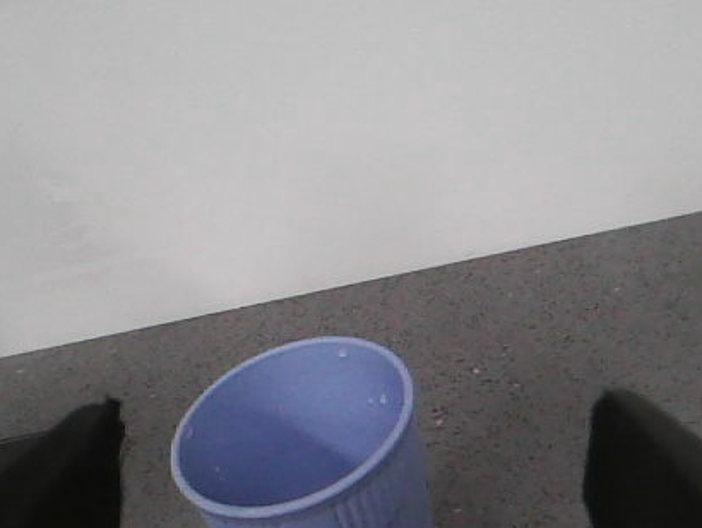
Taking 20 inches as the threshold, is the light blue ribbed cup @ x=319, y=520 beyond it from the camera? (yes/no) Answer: no
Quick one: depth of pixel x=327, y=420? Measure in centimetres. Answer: Pixel x=327, y=420 sits about 33.0 centimetres away.
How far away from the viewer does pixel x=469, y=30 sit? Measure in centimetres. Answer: Somewhere near 46.5 centimetres.
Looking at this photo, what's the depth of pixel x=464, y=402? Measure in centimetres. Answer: 44.1 centimetres.
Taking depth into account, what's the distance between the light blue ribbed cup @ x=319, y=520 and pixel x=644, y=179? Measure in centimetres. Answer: It's about 35.0 centimetres.
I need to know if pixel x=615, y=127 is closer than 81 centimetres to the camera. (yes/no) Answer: yes
